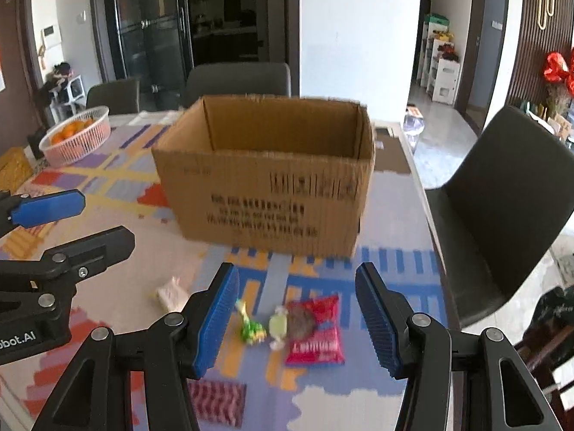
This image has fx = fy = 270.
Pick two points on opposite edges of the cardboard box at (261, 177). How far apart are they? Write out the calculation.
Actual span ≈ 20.3 cm
Opposite edges: (256, 248), (267, 96)
Apparent span = √((267 − 256)² + (248 − 96)²) = 152 px
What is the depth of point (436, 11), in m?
3.093
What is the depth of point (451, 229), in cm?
67.0
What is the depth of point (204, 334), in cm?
7.2
